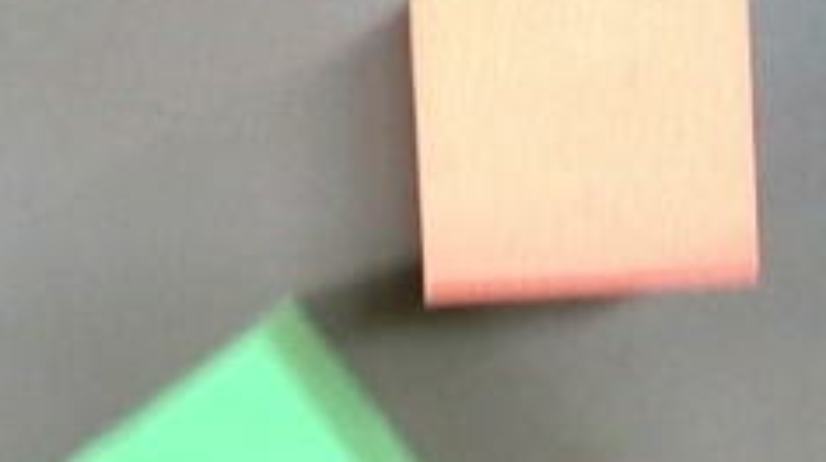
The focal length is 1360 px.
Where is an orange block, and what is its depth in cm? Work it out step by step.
Location: (586, 71)
Opposite edges: (419, 129), (751, 110)
Span in pixels = √((751 − 419)² + (129 − 110)²) = 333 px
Real span ≈ 5.7 cm
Distance from the camera = focal length × real span ÷ span in pixels = 1360 × 5.7 ÷ 333 = 23.3 cm
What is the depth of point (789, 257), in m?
0.29
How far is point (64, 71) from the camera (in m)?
0.31
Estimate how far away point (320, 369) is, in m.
0.28
